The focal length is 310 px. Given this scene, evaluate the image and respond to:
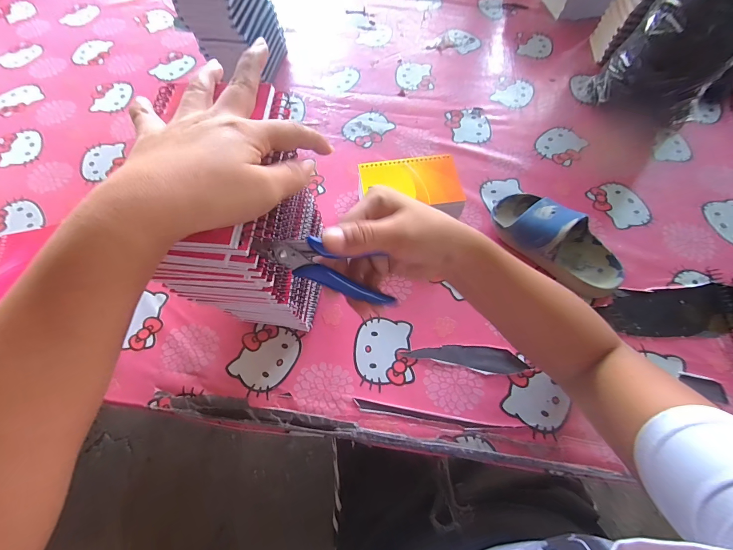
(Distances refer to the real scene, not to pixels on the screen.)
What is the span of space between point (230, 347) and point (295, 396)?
10.2 centimetres

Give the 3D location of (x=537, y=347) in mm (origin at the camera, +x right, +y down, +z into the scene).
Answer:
(160, 68, 292)

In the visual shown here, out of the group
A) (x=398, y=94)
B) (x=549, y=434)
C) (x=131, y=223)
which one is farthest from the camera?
(x=398, y=94)

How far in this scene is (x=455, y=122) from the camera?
539 millimetres

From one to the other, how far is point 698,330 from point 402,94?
555mm

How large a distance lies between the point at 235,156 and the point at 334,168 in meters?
0.350

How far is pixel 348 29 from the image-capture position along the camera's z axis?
66.2 centimetres

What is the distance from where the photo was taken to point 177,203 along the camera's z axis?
0.149 metres

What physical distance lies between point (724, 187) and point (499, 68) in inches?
16.33

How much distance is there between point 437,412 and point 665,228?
1.381 feet

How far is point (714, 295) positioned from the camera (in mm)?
400

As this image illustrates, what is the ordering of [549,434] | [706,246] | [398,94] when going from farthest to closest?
[398,94] > [706,246] > [549,434]

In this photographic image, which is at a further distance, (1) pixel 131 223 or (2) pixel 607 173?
(2) pixel 607 173

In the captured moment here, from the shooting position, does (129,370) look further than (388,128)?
No

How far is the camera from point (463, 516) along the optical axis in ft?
1.235

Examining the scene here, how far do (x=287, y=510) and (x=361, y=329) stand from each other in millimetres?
970

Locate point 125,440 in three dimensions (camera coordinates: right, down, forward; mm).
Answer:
(-847, 580, 1098)

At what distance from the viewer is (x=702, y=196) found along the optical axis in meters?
0.474

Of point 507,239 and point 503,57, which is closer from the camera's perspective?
point 507,239

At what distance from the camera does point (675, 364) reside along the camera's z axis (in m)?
0.365

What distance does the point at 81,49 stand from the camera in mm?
627

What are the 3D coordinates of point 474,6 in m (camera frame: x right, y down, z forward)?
(0.239, -0.593, 0.691)

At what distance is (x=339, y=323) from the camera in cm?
39.3
